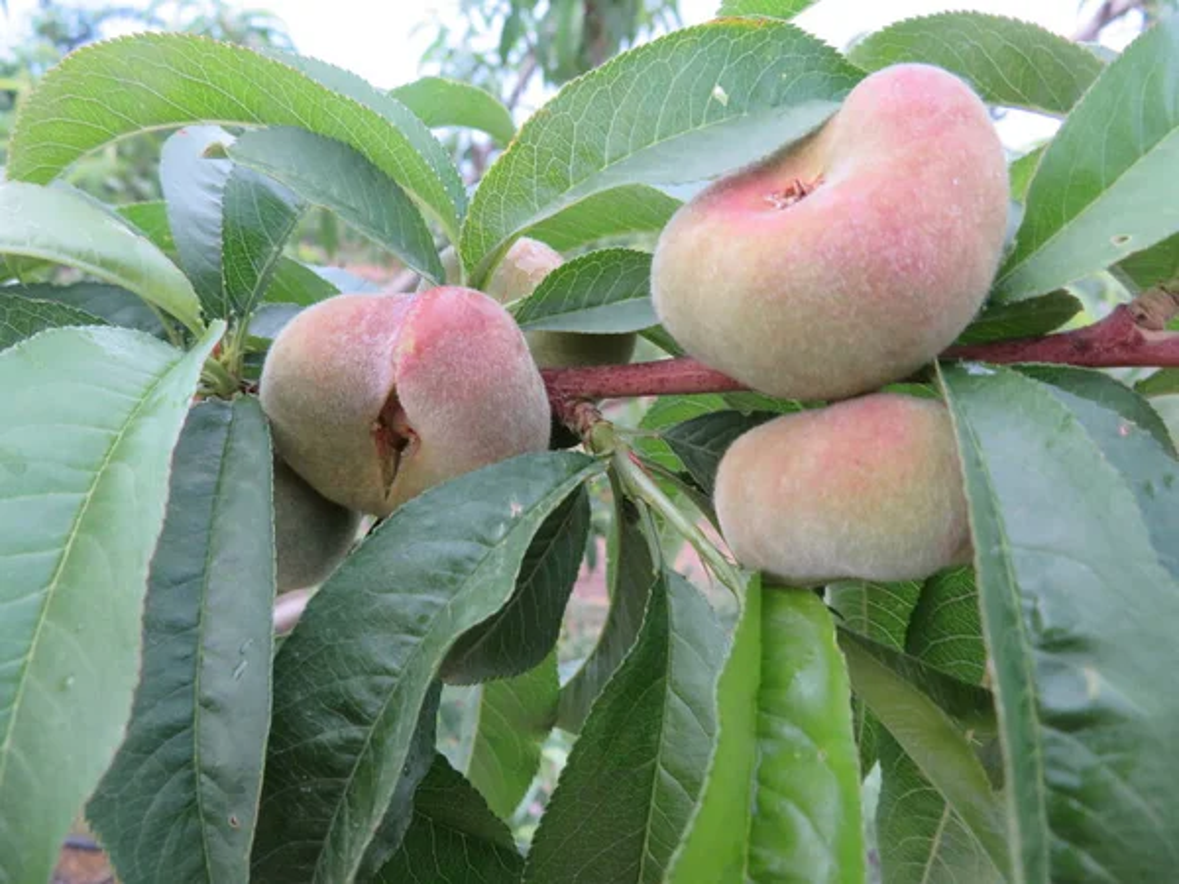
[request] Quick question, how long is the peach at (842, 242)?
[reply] I'd say 6 centimeters.
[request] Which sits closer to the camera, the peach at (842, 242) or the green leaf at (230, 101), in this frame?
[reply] The closer one is the peach.
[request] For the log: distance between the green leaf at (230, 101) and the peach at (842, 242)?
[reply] About 12 centimeters.
